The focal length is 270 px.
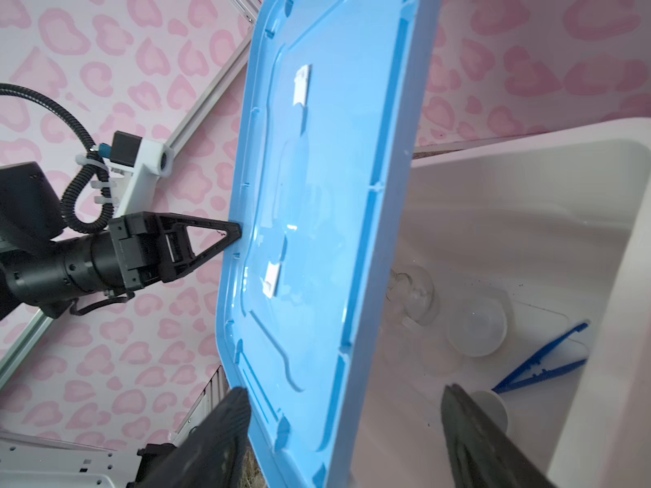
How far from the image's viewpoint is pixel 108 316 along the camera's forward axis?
67.5 centimetres

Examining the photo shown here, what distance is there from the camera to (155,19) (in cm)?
58.8

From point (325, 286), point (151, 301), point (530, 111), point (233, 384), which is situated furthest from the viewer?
point (151, 301)

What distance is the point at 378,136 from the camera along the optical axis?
0.380 feet

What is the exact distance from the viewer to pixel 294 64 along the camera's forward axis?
21.5 cm

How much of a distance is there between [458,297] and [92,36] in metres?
0.794

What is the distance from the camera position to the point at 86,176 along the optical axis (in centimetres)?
28.5

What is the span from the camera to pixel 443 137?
1.867 ft

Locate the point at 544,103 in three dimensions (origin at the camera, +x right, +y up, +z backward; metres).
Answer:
(0.310, 0.186, -0.366)

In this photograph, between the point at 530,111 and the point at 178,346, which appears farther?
the point at 178,346

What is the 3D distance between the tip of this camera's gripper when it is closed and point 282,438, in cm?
10.2

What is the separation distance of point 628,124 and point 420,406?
0.981 ft

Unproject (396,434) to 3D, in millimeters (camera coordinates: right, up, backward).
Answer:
(85, -209, -315)

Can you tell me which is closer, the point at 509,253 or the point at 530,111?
the point at 509,253

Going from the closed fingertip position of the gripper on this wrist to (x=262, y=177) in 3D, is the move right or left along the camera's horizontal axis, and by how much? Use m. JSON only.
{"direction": "left", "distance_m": 0.064}

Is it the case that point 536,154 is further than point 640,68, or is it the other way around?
point 640,68

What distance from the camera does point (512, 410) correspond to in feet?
0.793

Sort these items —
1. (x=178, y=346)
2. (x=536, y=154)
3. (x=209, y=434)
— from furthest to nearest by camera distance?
(x=178, y=346), (x=536, y=154), (x=209, y=434)

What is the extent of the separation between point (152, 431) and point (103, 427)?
0.111 metres

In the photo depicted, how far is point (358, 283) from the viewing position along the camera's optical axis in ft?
0.398

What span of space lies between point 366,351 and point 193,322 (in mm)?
743

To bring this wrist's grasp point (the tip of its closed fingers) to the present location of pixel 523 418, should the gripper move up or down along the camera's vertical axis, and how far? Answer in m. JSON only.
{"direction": "down", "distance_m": 0.096}

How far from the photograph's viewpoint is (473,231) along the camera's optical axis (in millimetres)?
279

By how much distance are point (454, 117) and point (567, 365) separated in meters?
0.427

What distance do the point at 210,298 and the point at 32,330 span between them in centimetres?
33.2

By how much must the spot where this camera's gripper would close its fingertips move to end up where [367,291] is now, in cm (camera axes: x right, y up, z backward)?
(1.3, 3.1, -2.3)

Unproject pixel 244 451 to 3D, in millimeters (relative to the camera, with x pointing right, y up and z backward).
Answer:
(-26, -63, -90)
